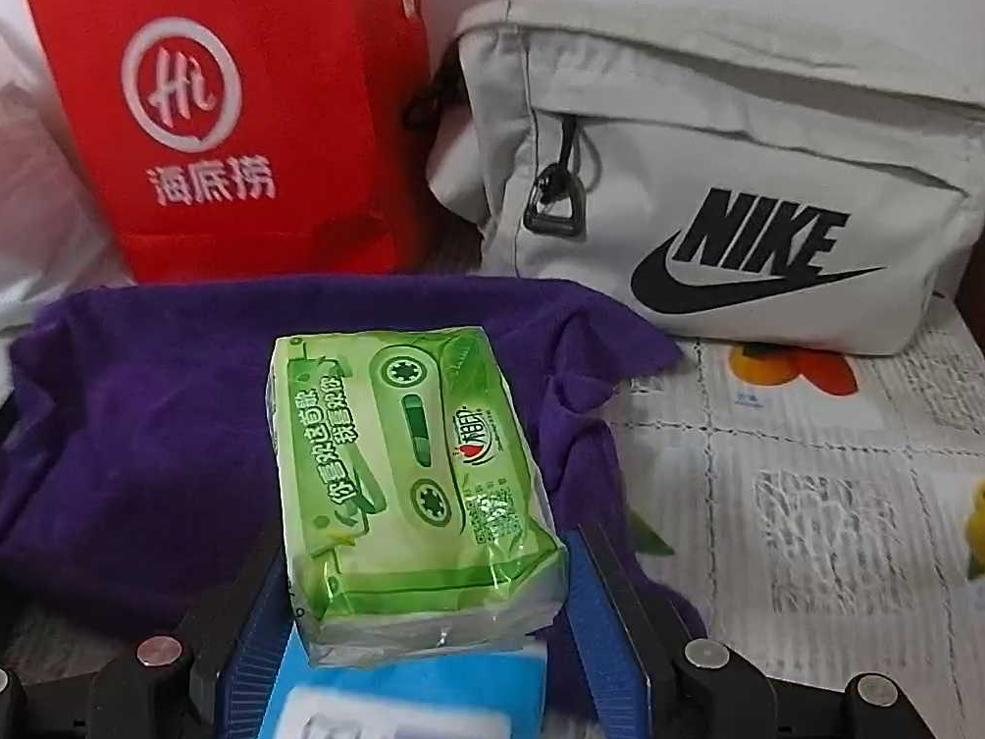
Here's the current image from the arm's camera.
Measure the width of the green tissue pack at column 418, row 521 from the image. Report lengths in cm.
5.2 cm.

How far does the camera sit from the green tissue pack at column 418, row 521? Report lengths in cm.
11.0 cm.

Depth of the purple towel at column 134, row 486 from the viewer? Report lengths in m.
0.286 m.

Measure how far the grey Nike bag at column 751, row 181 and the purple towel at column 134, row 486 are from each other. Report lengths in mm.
349 mm.

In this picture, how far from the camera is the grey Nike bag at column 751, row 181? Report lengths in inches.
10.1 in.

